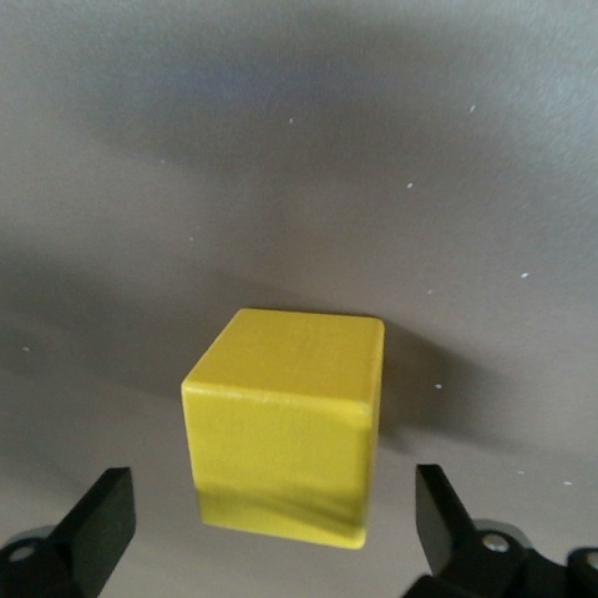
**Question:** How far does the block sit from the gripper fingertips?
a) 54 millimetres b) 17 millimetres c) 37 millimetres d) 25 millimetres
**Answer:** a

